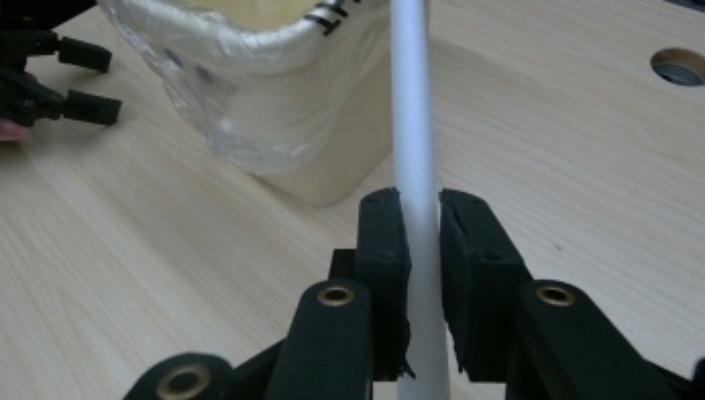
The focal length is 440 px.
Work out how far the thin white stick at column 412, row 105 is from the camera's viewpoint.
Answer:
126 mm
Work out how far the point at column 661, row 154 is from the camera's viewpoint.
Answer:
306 mm
Work out how far the point at column 109, row 113 is from the camera's viewpoint.
Answer:
386 mm
Work out how far the point at column 498, row 364 is from the camera's viewpoint.
Answer:
79 mm
